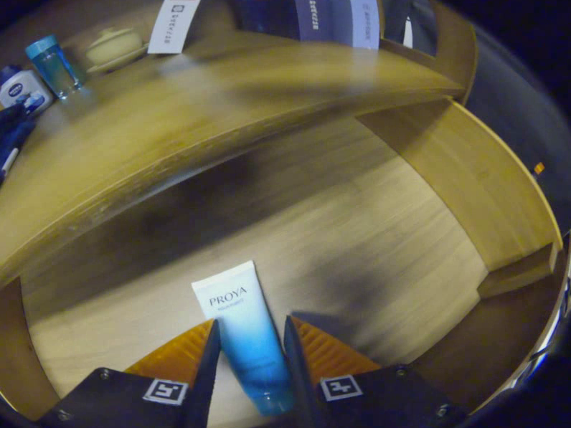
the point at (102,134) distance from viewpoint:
8.9 cm
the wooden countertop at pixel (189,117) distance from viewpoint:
8.8 cm
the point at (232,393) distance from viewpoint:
11.8 cm
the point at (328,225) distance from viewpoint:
18.5 cm
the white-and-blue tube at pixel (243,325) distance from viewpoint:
13.9 cm
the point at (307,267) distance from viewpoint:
16.8 cm
